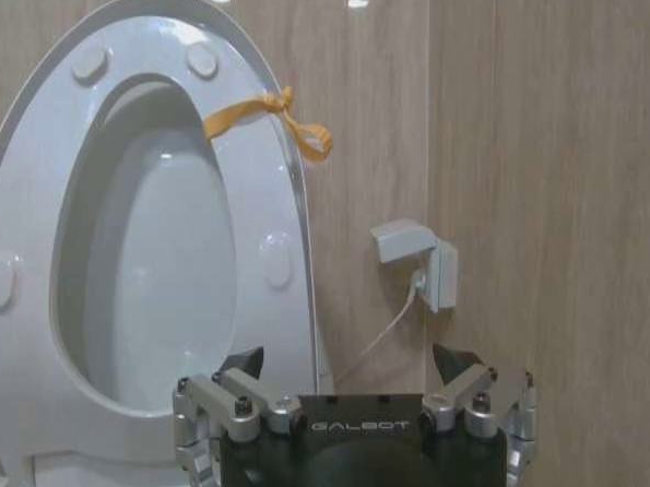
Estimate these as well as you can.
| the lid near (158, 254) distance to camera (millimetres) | 442 |
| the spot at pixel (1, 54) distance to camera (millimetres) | 610 |
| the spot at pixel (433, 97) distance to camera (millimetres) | 671 |
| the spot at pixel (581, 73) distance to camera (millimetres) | 356 |
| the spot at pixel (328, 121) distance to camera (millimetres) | 658 |
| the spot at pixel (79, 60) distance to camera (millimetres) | 395 |
